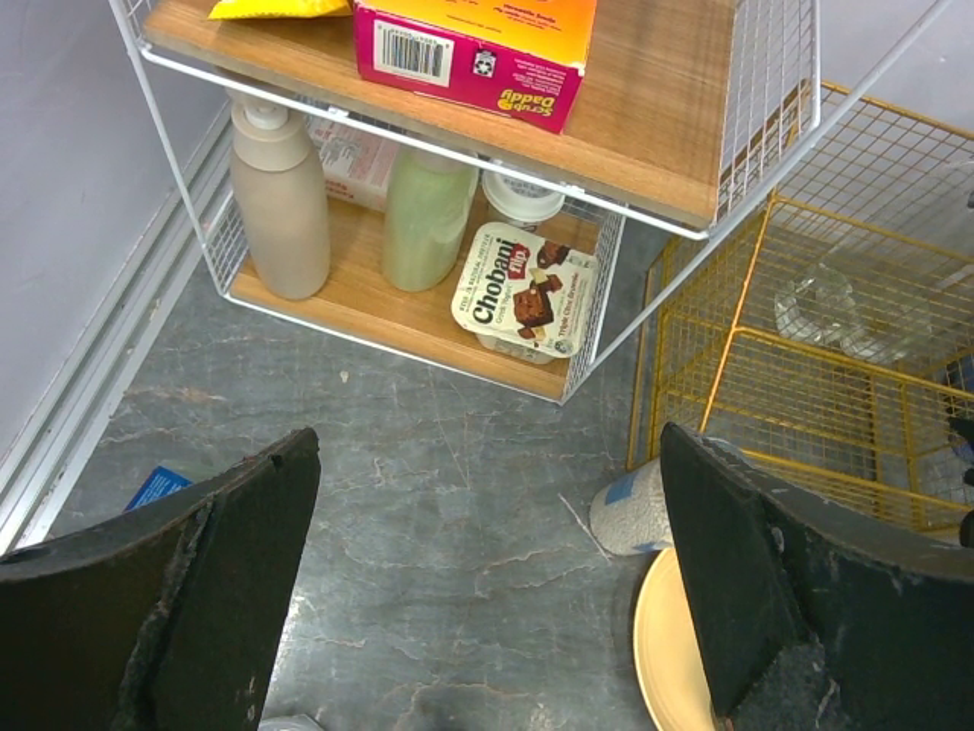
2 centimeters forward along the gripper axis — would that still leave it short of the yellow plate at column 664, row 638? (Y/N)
Y
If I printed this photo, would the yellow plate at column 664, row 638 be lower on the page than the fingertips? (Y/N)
Y
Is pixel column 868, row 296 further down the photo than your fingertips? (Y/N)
N
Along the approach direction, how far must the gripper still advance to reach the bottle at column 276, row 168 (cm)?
25.2
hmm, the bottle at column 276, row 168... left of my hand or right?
left
